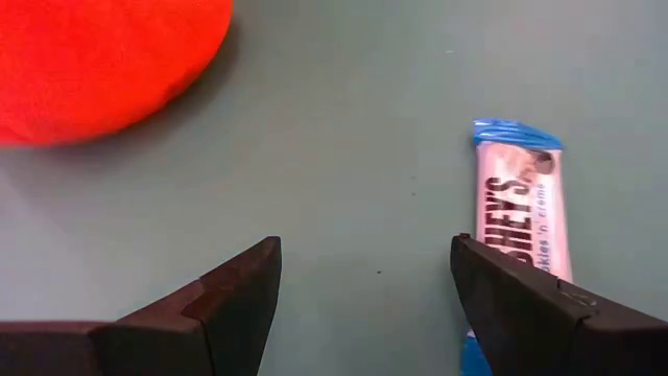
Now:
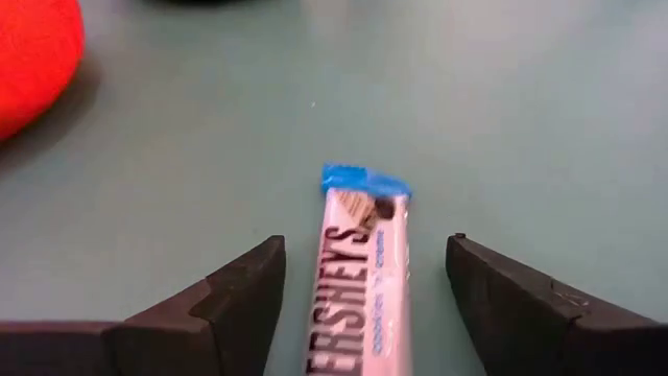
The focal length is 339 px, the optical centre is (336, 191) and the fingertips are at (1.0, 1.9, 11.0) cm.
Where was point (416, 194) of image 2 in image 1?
[568, 150]
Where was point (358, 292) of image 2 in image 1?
[524, 238]
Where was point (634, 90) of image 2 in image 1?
out of view
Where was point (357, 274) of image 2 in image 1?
[522, 222]
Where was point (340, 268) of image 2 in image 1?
[505, 216]
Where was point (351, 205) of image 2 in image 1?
[508, 159]
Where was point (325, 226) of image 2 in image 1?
[483, 176]
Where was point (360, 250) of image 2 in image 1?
[523, 200]
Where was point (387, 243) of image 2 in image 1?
[546, 198]
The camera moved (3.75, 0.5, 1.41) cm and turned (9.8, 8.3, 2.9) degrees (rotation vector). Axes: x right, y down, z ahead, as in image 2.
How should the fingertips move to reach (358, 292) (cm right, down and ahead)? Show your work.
Match in image 1: (524, 238)
Lens distortion: small
Corrected for the turn = (524, 238) rotated by (-9.8, -8.3, -2.9) degrees = (473, 286)
Shift in x = 473 - 358 = 115 px
Pixels from centre = 473 - 336 = 137 px
Depth = (focal length * move right - pixels from centre * move ahead) / shift = (339 * 3.75 - 137 * 1.41) / 115 = (1271.25 - 193.17) / 115 = 1078.08 / 115 = 9.4 cm
Right of the camera = (x - centre x) * depth / focal length = (358 - 336) * 9.4 / 339 = 0.6 cm
Down from the camera = (y - centre y) * depth / focal length = (292 - 191) * 9.4 / 339 = 2.8 cm
Offset = (right, down, depth) - fingertips = (0.6, 2.8, 9.4) - (1.0, 1.9, 11.0) = (-0.4, 0.9, -1.6) cm
Is that point where the fingertips would close? yes
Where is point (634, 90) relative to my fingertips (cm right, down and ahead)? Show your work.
Match in image 1: out of view, so can't triangulate
Depth ~ 18.6 cm
Right of the camera ~ 16.5 cm
Down from the camera ~ -5.6 cm
Offset = (right, down, depth) - fingertips = (16.5, -5.6, 18.6) - (1.0, 1.9, 11.0) = (15.5, -7.5, 7.6) cm
Is that point where the fingertips would close? no
